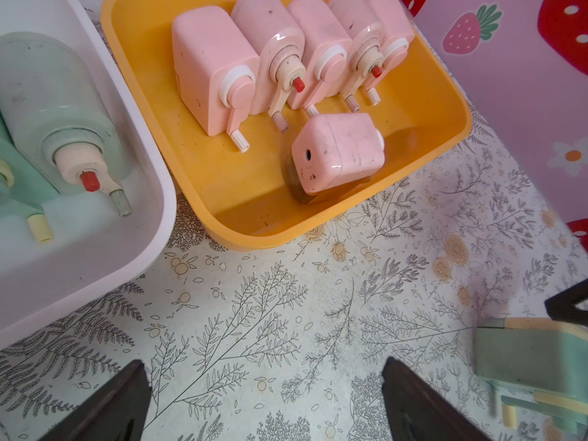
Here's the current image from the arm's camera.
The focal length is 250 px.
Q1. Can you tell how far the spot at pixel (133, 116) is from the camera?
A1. Its depth is about 16.1 centimeters.

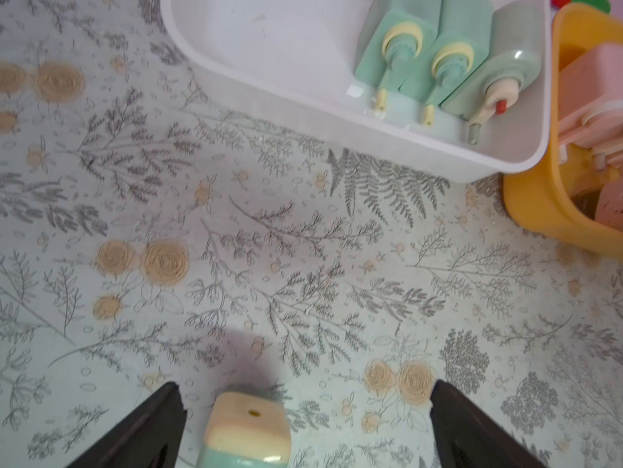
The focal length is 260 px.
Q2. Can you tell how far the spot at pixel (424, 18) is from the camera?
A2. Its depth is about 23.7 centimeters.

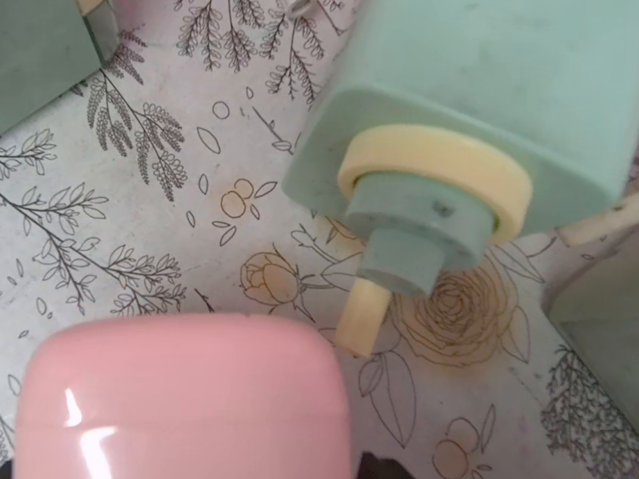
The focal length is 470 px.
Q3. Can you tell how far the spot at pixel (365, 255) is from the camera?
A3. Its depth is about 10.2 centimeters.

